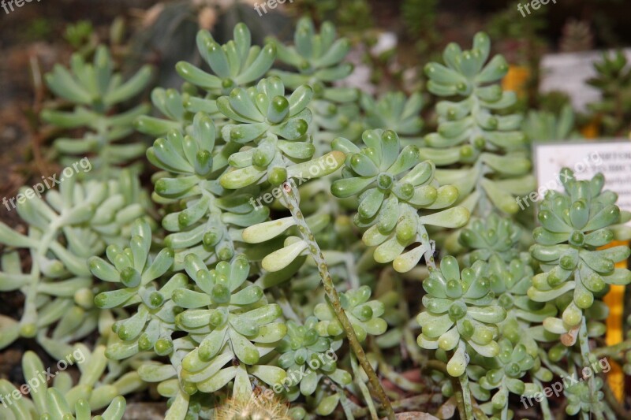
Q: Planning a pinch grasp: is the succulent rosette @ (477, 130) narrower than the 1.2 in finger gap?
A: No
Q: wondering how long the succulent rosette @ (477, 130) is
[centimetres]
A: Roughly 9.0 cm.
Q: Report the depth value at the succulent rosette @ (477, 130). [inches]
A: Depth: 20.7 in.
